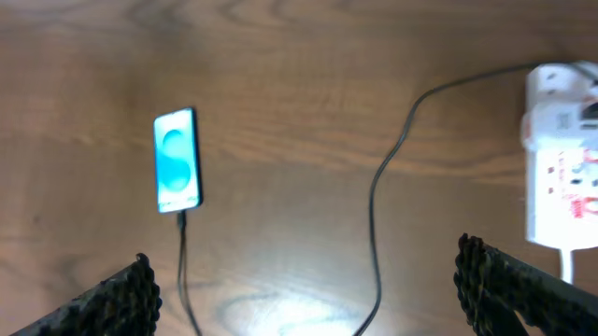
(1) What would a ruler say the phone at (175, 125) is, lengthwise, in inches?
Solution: I'd guess 6.2 inches.
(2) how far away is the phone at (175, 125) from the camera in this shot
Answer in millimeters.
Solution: It's about 484 millimeters away.
